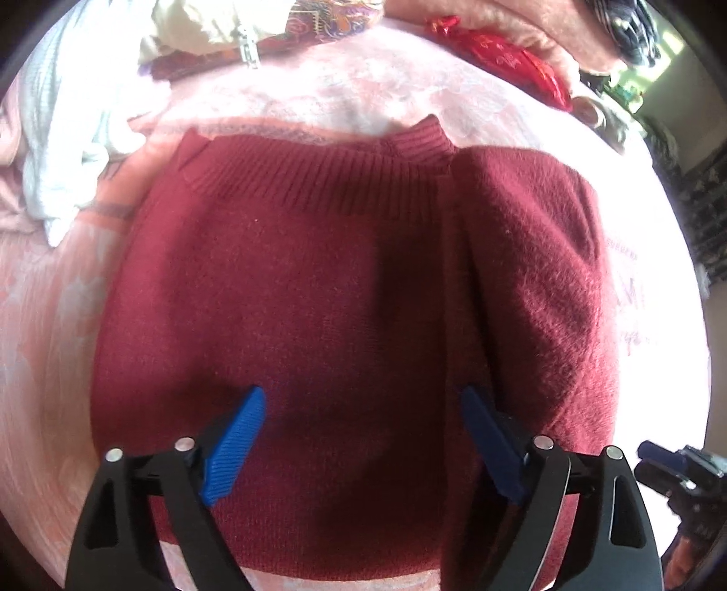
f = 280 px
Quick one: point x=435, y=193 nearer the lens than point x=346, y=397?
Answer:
no
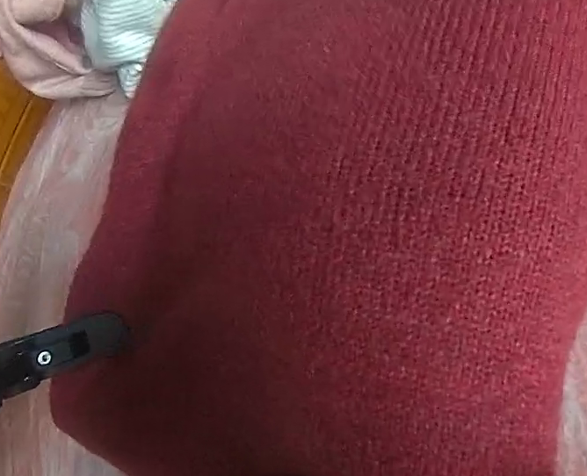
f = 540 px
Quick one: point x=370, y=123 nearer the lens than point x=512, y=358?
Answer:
no
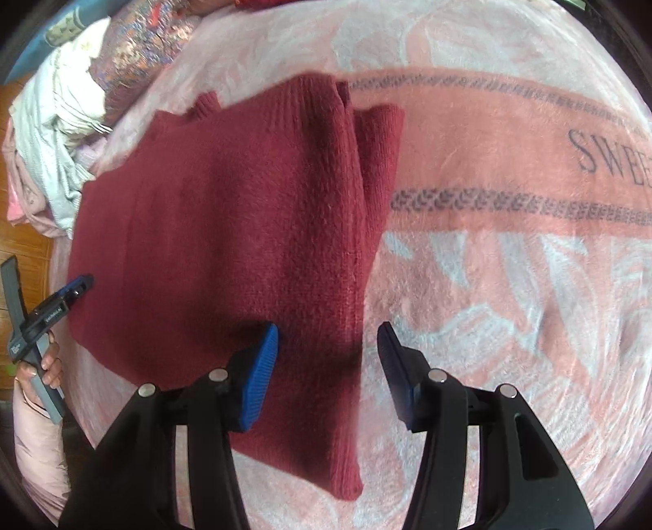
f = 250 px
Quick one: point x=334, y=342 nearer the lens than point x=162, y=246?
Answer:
yes
